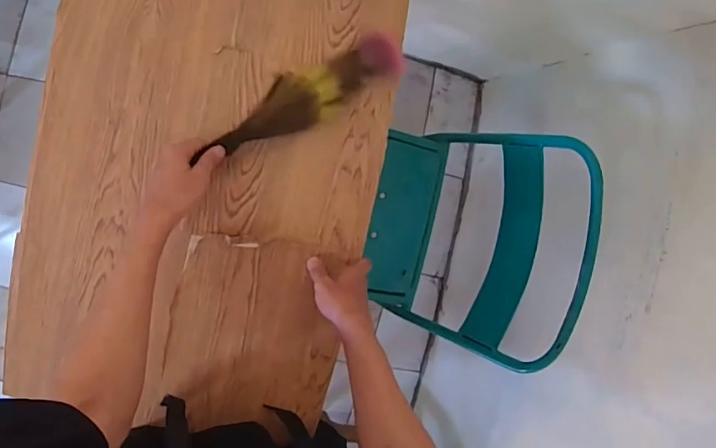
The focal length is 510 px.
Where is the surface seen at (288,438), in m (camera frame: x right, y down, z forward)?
(-0.072, 0.252, 0.563)

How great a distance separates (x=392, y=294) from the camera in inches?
40.85

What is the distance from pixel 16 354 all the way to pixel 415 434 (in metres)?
0.546

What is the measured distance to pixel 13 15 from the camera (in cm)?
108.0

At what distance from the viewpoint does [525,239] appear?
2.716ft

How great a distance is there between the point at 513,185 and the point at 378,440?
21.02 inches

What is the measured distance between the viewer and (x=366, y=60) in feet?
2.167

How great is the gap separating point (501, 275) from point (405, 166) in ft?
0.988

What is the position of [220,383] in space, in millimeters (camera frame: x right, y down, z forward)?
(-186, 227, 681)

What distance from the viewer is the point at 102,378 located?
38.5 cm

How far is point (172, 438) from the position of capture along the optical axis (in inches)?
19.17

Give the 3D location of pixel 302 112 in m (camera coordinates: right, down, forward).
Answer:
(-0.069, -0.144, 0.649)

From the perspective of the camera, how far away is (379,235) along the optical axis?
101.5 cm

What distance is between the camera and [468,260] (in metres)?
1.421

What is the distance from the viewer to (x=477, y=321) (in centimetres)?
86.3
